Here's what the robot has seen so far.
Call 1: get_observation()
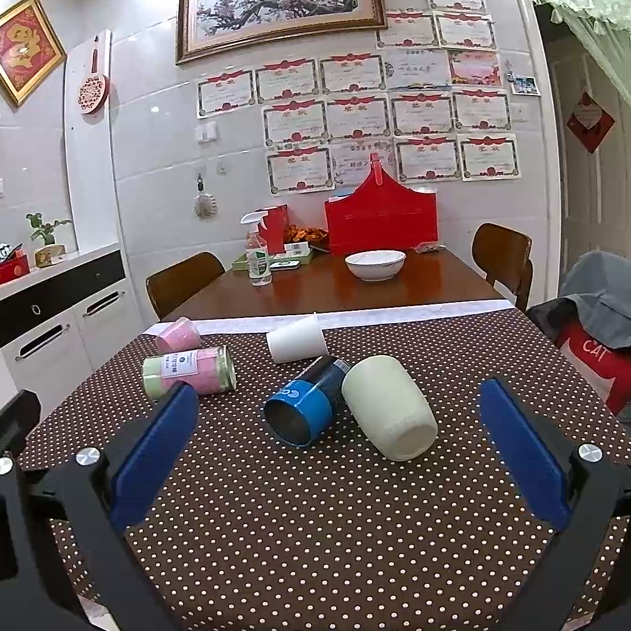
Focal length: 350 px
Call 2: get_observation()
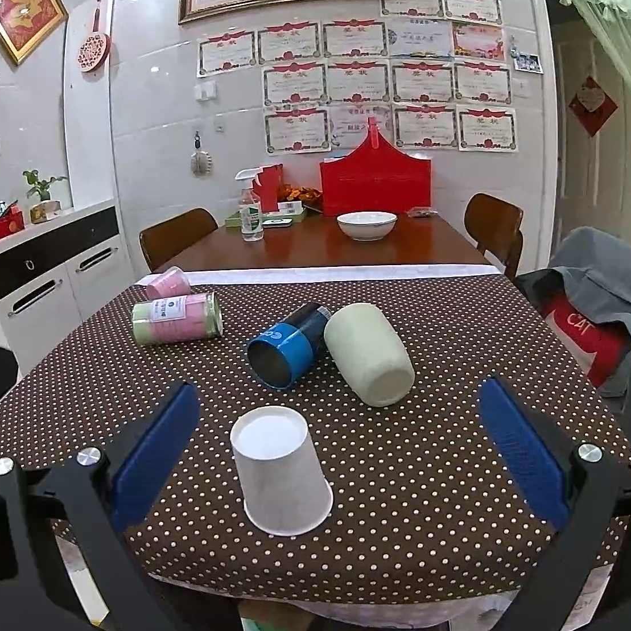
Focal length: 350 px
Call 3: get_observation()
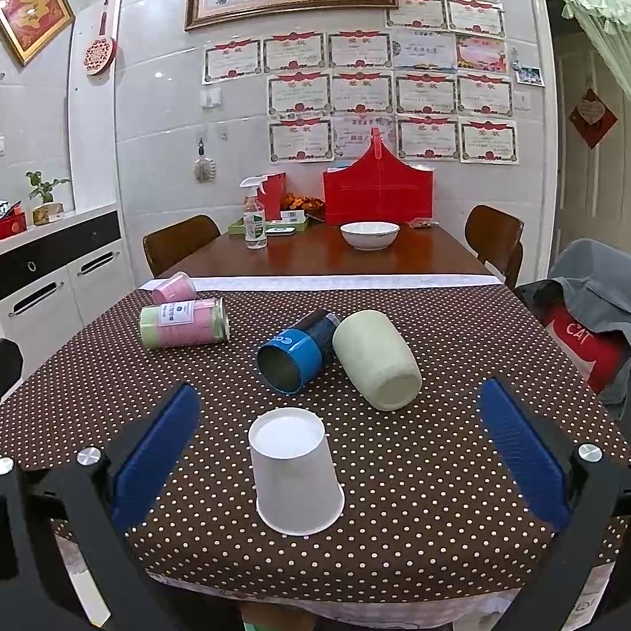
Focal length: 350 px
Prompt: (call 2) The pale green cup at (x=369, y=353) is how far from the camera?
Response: About 343 mm from the camera.

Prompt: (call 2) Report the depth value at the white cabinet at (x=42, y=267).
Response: 1018 mm from the camera.

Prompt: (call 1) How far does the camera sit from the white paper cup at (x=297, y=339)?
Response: I'd estimate 539 mm.

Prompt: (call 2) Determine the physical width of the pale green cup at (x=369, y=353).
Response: 71 mm

